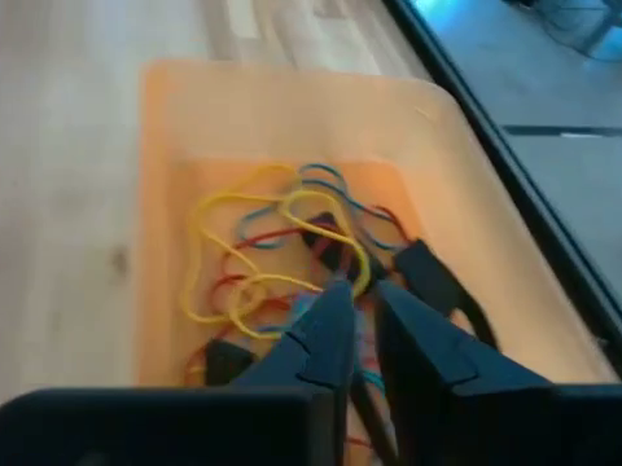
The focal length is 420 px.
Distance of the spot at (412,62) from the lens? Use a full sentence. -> In camera coordinates, the spot at (412,62) has a depth of 417 mm.
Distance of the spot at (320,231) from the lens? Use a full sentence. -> In camera coordinates, the spot at (320,231) has a depth of 235 mm.
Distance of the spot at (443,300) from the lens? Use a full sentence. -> In camera coordinates, the spot at (443,300) has a depth of 225 mm.
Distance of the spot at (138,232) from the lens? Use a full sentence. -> In camera coordinates, the spot at (138,232) has a depth of 236 mm.
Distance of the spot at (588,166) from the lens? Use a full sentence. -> In camera coordinates, the spot at (588,166) has a depth of 1981 mm.
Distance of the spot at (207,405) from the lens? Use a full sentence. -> In camera coordinates, the spot at (207,405) has a depth of 35 mm.
